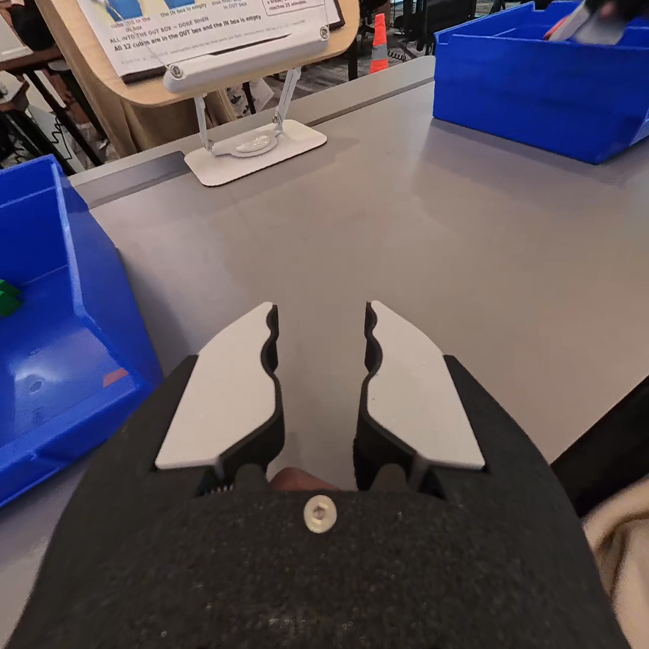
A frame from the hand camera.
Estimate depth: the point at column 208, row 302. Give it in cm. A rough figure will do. 27 cm.
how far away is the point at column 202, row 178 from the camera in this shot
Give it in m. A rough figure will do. 0.43 m.
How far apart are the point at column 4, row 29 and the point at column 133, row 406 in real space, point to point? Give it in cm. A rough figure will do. 539 cm.
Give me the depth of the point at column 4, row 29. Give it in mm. 2928 mm.
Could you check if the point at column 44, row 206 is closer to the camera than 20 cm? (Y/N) N.
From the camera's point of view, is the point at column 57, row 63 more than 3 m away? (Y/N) N.
